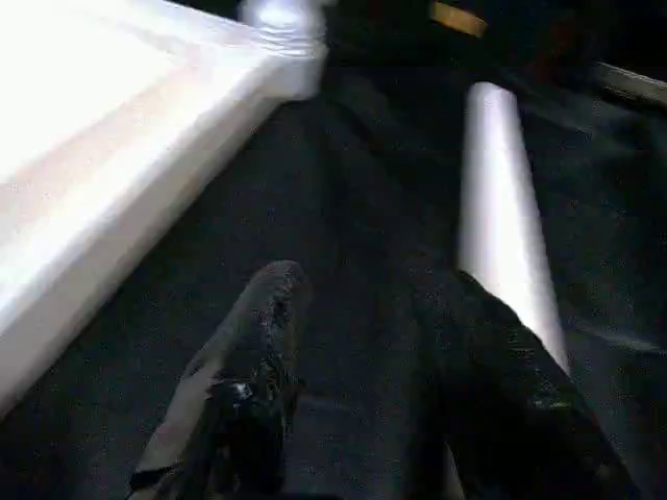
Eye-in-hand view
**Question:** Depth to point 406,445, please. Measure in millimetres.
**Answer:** 165 millimetres.

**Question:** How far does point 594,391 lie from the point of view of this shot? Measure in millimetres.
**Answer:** 189 millimetres.

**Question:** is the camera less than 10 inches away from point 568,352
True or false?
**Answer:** True.

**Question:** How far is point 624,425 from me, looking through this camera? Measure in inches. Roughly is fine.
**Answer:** 7 inches.

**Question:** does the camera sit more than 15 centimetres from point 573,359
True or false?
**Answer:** True.

